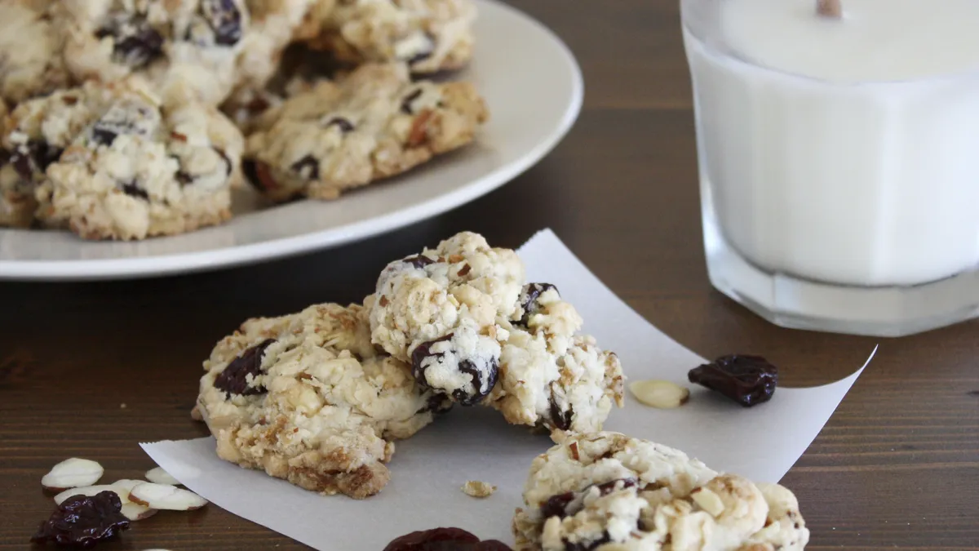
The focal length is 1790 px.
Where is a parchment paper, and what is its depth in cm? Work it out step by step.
Position in the image: (514, 446)
Edge pixels: (186, 486), (861, 368)
Apparent size = sqrt((861 - 186)**2 + (486 - 368)**2) = 685 px
Real size ~ 18.0 cm
Distance from the camera = focal length * real size / apparent size = 1790 * 18.0 / 685 = 47.0 cm
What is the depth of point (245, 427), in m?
0.46
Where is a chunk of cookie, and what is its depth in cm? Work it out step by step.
Position in the image: (312, 400)
Edge pixels: (205, 375), (424, 425)
Apparent size = sqrt((424 - 205)**2 + (425 - 375)**2) = 225 px
Real size ~ 5.8 cm
Distance from the camera = focal length * real size / apparent size = 1790 * 5.8 / 225 = 46.1 cm
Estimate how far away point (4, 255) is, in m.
0.52
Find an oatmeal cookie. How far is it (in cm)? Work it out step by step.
Position in the image: (493, 336)
Edge pixels: (381, 273), (620, 405)
Apparent size = sqrt((620 - 381)**2 + (405 - 273)**2) = 273 px
Real size ~ 7.0 cm
Distance from the camera = focal length * real size / apparent size = 1790 * 7.0 / 273 = 45.9 cm
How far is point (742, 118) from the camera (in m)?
0.52
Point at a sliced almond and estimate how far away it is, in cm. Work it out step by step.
Position in the image: (166, 497)
Edge pixels: (129, 492), (206, 503)
Apparent size = sqrt((206 - 129)**2 + (503 - 492)**2) = 78 px
Real size ~ 2.0 cm
Distance from the camera = focal length * real size / apparent size = 1790 * 2.0 / 78 = 45.9 cm
